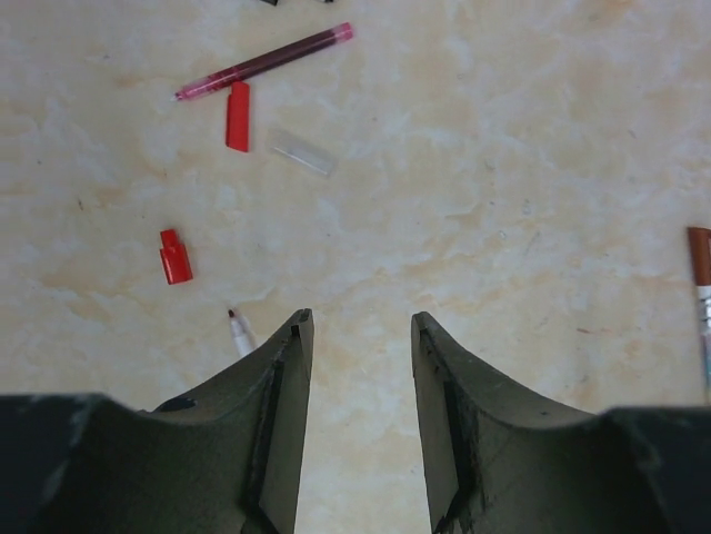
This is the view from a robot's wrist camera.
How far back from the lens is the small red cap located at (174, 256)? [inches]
About 11 inches from the camera.
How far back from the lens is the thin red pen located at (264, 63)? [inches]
About 10 inches from the camera.
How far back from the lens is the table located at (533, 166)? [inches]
About 12 inches from the camera.
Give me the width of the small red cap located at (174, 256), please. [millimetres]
Just about 16 millimetres.
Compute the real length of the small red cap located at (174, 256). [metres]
It's 0.03 metres long.
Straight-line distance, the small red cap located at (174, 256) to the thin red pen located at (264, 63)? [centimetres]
approx 13 centimetres
